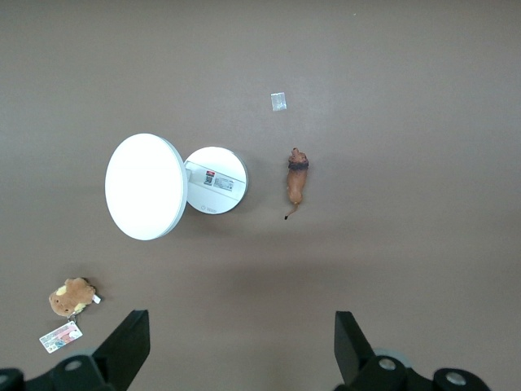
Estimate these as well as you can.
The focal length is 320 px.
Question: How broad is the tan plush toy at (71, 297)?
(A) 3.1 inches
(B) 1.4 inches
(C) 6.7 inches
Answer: A

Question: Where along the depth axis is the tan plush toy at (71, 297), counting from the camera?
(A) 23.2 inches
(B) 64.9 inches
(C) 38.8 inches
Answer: A

